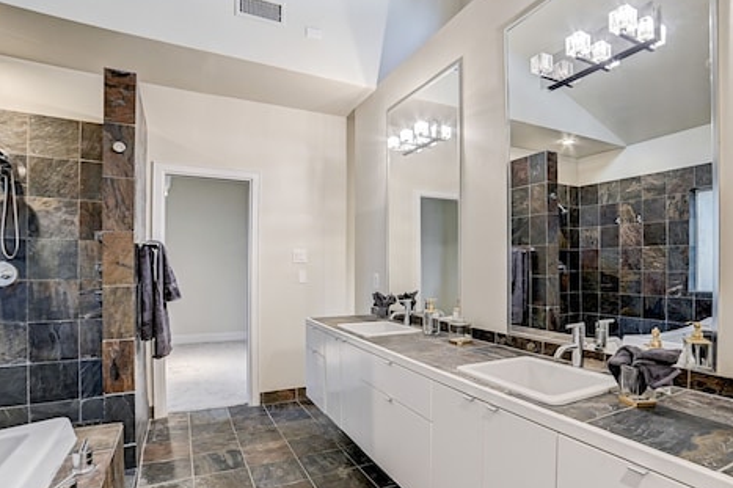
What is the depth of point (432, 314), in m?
2.69
